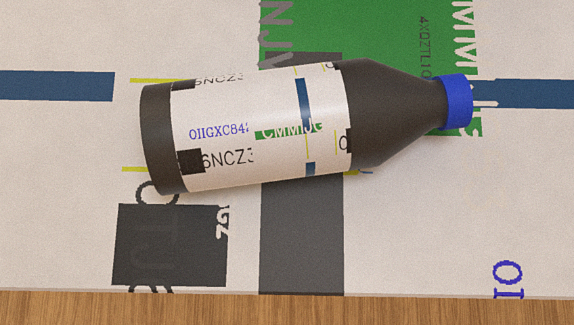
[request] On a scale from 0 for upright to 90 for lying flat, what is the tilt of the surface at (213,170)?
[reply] about 35°
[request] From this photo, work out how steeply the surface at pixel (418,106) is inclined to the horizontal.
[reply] about 32°
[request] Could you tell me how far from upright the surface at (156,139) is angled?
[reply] about 75°
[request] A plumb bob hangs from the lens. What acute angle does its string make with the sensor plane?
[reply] about 77°
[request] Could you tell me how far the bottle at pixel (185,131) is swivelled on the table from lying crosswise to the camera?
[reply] about 8°
